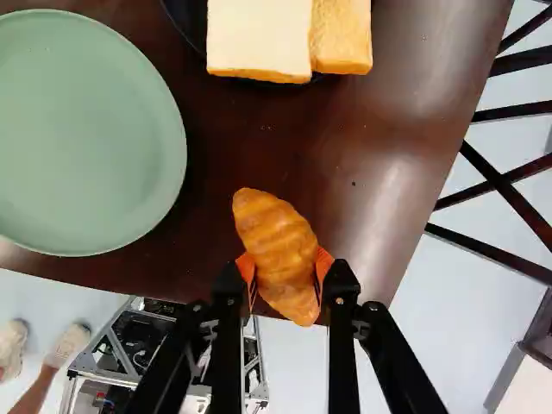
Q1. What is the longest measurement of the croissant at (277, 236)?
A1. 12 centimeters or so.

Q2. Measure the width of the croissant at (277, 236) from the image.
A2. Roughly 5 centimeters.

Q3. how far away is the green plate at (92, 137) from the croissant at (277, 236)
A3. Roughly 24 centimeters in a straight line.

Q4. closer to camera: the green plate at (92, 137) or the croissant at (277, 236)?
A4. the croissant

